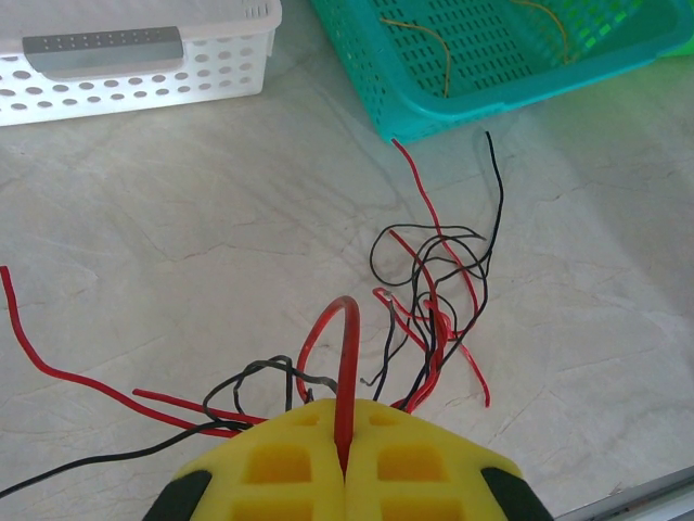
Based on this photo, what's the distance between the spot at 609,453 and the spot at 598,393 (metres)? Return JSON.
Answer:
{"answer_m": 0.043}
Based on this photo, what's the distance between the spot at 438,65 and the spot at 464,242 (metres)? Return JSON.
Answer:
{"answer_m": 0.167}
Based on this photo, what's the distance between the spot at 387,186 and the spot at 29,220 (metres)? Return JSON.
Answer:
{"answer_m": 0.252}
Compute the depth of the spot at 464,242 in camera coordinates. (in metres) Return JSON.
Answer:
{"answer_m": 0.343}
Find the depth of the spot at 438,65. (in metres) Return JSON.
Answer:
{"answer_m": 0.383}
